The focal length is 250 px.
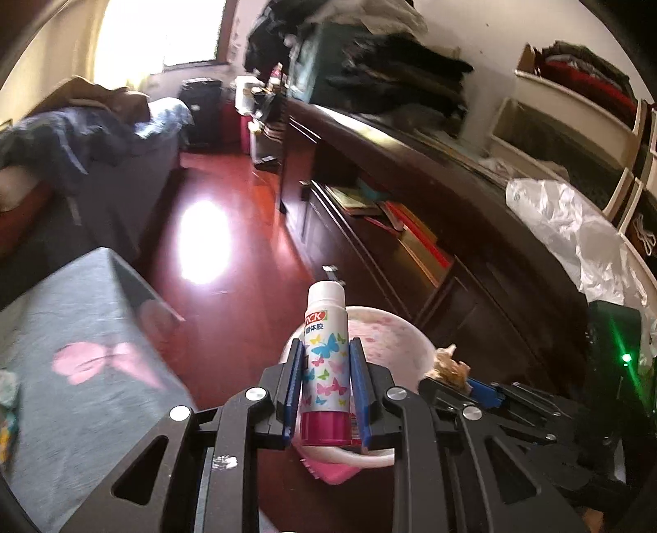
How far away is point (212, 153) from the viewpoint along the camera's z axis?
1.980m

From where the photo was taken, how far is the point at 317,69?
0.612 metres

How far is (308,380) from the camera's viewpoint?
10.6 cm

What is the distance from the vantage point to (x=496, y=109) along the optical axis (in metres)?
0.365

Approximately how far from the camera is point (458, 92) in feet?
1.450

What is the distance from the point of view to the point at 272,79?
1.199m

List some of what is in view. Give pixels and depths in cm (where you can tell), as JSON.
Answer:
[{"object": "grey bed", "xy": [74, 349]}, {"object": "glue stick", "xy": [327, 361], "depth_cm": 10.9}]

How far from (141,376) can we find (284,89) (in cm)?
163.0

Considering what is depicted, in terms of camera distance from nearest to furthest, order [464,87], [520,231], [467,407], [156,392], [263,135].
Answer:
[467,407], [156,392], [520,231], [464,87], [263,135]

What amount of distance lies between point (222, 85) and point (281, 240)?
204.2 centimetres

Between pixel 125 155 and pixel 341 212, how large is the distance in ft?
2.440

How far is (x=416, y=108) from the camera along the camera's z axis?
45.6 cm

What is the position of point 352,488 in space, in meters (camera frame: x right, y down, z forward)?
(0.070, 0.535, 0.482)

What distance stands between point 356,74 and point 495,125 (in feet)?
1.178

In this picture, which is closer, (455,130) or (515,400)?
(515,400)

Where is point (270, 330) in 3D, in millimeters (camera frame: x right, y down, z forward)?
(-180, 164, 817)

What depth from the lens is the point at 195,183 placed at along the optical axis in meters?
1.512

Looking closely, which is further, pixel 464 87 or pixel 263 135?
pixel 263 135
